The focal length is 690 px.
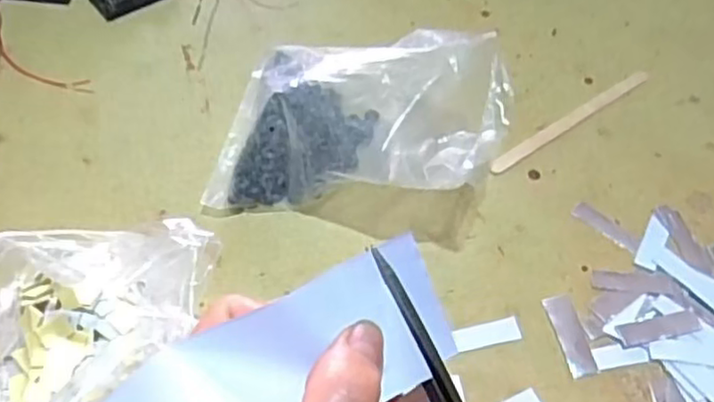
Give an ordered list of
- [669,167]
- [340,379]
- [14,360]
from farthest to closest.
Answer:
[669,167] → [14,360] → [340,379]

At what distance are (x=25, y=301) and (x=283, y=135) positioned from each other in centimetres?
16.4

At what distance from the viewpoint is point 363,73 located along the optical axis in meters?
0.388

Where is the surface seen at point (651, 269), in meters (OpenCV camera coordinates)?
(0.171, 0.040, 0.403)

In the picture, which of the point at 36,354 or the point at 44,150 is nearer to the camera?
the point at 36,354

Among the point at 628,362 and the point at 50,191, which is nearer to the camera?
the point at 628,362

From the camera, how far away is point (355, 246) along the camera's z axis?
402 millimetres

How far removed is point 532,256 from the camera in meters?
0.406

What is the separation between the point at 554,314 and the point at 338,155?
0.484ft

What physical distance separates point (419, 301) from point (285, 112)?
19.5 cm

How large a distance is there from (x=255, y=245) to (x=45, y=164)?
0.462 feet

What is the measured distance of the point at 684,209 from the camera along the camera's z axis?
1.421 feet

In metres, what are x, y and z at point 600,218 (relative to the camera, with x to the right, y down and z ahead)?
(0.149, 0.011, 0.423)

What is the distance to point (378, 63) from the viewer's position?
389 mm

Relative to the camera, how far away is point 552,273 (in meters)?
0.399

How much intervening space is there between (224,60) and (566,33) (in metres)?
0.257

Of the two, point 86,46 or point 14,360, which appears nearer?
point 14,360

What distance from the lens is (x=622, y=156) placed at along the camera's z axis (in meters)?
0.458

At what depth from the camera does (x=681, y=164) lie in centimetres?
45.6

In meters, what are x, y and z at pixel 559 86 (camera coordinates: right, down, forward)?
(0.144, -0.081, 0.493)

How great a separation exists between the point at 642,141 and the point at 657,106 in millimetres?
37

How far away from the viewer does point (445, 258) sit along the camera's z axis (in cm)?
40.0

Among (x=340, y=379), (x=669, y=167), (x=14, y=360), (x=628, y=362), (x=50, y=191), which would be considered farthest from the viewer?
(x=669, y=167)
